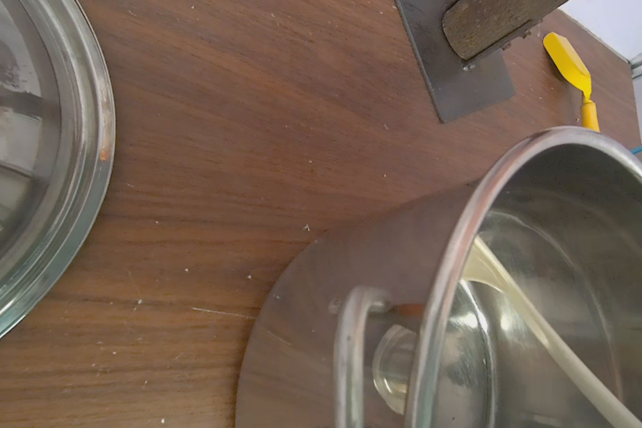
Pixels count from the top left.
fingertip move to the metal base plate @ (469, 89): Right by 5 in, up by 0 in, forward by 15 in.
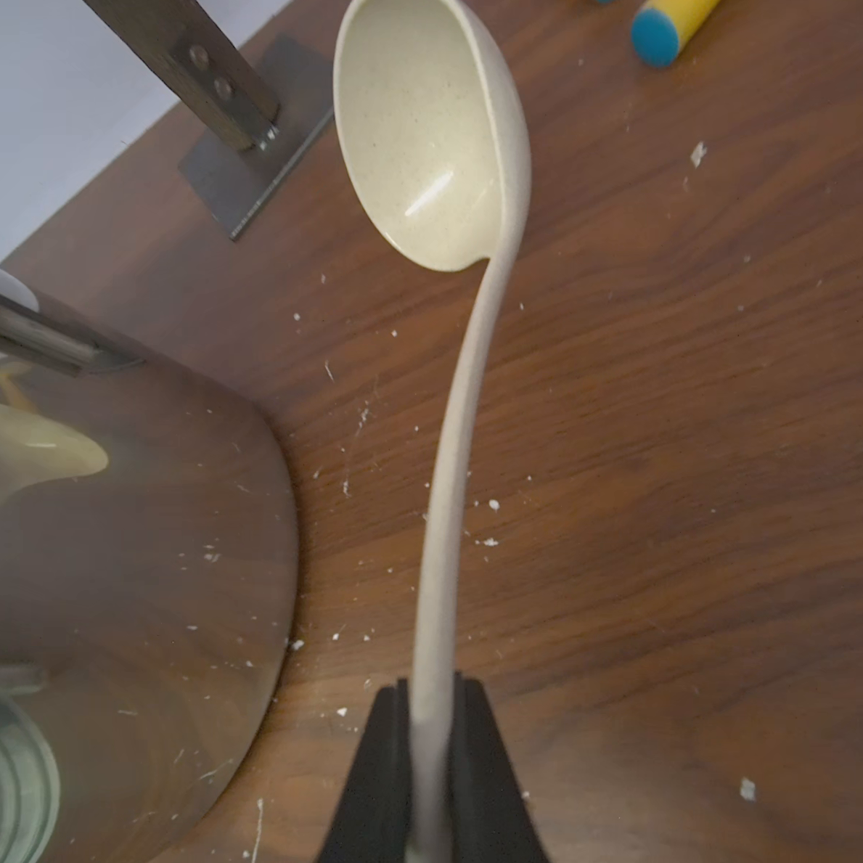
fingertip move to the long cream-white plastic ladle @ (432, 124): Right by 0 in, up by 4 in, forward by 5 in.
